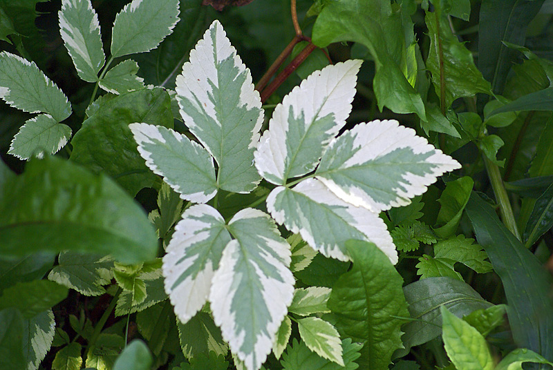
the small green leaflet at (222, 109) grasp width = 1 inch.
the small green leaflet at (222, 109) size along longest axis = 2 inches.
farther of the plant stem at (501, 197) and the small green leaflet at (222, 109) = The plant stem.
